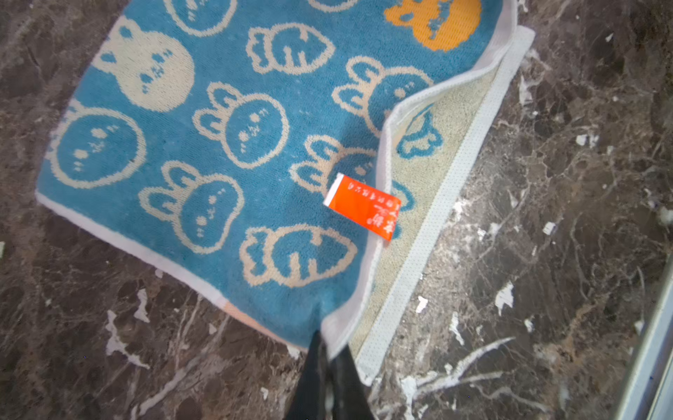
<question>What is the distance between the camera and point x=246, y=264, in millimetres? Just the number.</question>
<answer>157</answer>
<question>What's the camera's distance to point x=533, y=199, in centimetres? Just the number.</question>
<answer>16.3</answer>
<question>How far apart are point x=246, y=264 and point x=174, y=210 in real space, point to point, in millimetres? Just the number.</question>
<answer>61</answer>
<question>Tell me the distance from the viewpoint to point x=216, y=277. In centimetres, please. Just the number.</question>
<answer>15.8</answer>
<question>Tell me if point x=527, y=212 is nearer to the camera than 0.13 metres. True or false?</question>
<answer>False</answer>
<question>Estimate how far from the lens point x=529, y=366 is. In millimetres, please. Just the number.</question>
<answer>155</answer>
